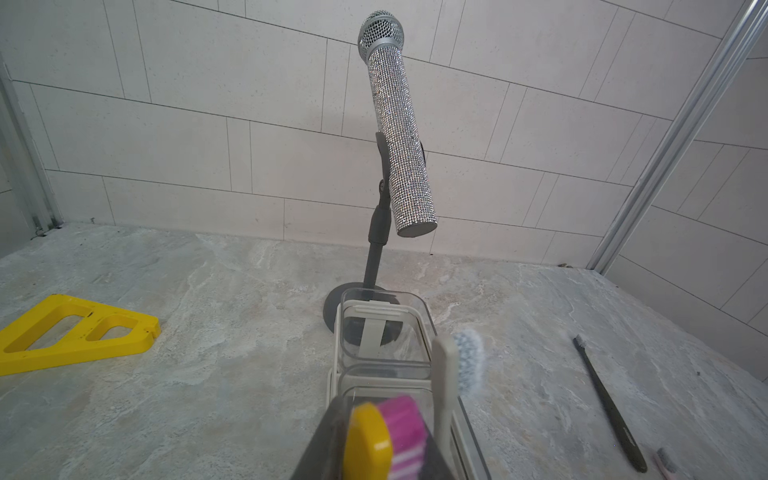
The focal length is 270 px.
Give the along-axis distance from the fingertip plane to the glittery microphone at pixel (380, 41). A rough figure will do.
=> roughly 0.27 meters
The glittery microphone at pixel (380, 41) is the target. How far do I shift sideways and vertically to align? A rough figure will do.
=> right by 0.01 meters; up by 0.14 meters
